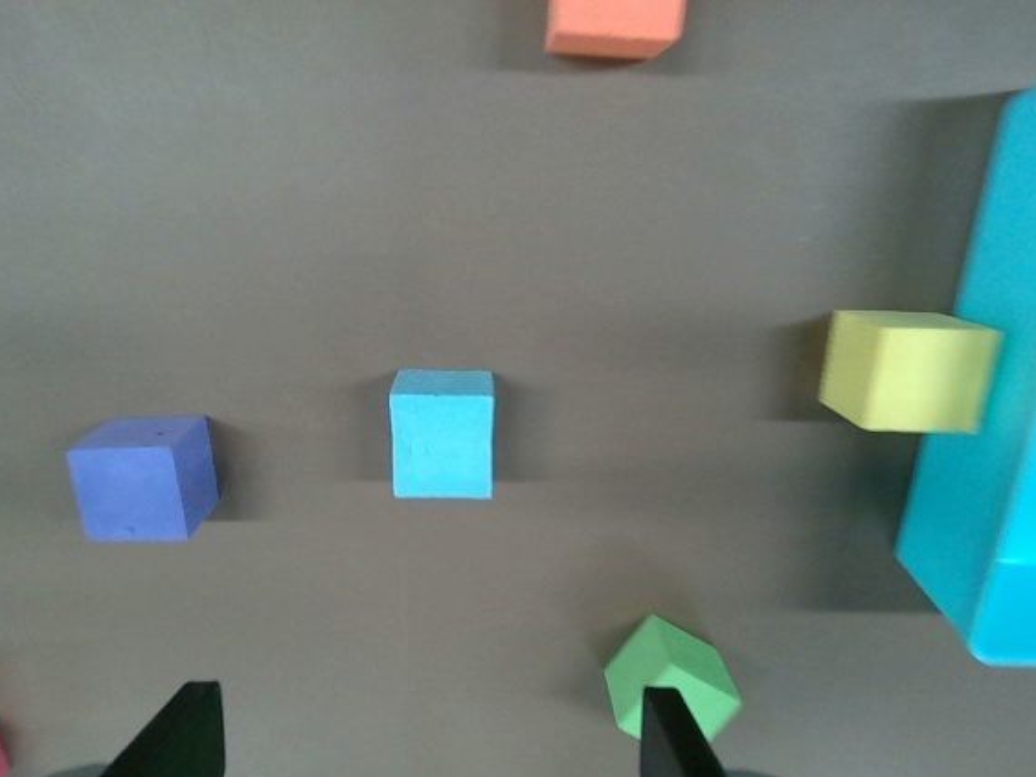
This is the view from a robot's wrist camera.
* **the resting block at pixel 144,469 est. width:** 8.3 centimetres.
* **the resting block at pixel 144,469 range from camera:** 41.1 centimetres.
